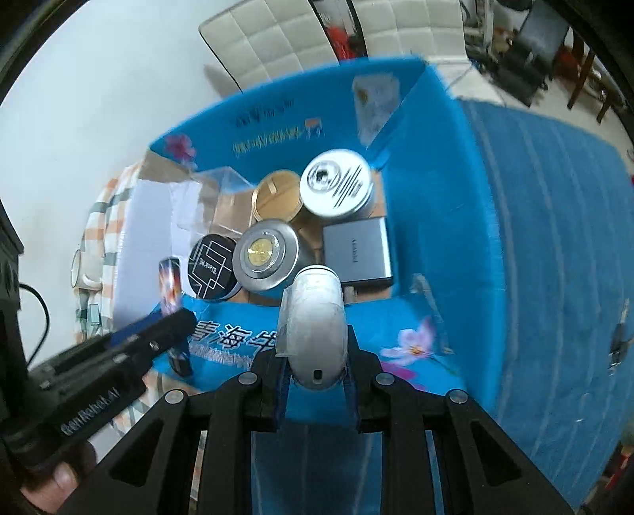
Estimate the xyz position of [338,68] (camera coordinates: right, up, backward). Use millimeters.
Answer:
(19, 164, -149)

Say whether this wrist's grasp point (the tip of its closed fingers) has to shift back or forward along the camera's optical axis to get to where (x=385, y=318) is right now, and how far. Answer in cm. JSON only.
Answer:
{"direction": "forward", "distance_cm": 5.4}

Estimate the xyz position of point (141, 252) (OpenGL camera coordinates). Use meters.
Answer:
(-0.209, 0.020, -0.240)

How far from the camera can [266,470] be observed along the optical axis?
0.222 meters

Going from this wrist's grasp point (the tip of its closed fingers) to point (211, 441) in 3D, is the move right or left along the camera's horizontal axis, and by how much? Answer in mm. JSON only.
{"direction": "left", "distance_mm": 28}

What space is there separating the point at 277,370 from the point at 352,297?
134 mm

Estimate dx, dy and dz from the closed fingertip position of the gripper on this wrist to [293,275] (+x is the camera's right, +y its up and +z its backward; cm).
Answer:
(-1.9, 3.1, -7.4)

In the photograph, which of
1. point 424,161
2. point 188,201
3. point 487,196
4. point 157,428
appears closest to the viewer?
point 157,428

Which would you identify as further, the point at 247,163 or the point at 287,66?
the point at 287,66

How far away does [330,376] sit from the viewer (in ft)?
0.267

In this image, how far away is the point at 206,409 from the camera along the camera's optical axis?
0.065 meters

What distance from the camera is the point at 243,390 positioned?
0.233 ft

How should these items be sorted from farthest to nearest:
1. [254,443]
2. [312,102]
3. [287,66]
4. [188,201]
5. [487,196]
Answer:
[287,66]
[188,201]
[254,443]
[312,102]
[487,196]

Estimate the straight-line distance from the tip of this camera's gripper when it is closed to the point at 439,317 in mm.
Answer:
80

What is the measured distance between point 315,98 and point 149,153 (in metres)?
0.221

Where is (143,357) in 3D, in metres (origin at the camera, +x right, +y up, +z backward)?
(-0.082, -0.042, -0.090)

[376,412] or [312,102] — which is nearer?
[376,412]

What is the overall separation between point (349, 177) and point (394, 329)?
0.130 meters

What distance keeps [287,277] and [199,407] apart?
5.47 inches

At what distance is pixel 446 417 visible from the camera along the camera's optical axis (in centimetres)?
6.0

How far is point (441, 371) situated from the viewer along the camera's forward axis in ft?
0.396

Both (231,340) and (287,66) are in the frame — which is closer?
(231,340)

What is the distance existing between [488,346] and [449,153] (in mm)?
117

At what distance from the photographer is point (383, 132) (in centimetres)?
19.8

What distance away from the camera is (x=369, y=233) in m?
0.196

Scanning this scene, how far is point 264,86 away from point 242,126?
5.4cm

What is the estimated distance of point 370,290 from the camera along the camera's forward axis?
0.213 metres
